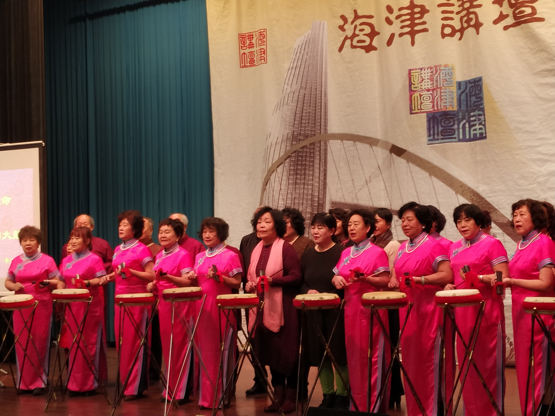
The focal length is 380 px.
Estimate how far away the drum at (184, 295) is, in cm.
307.0
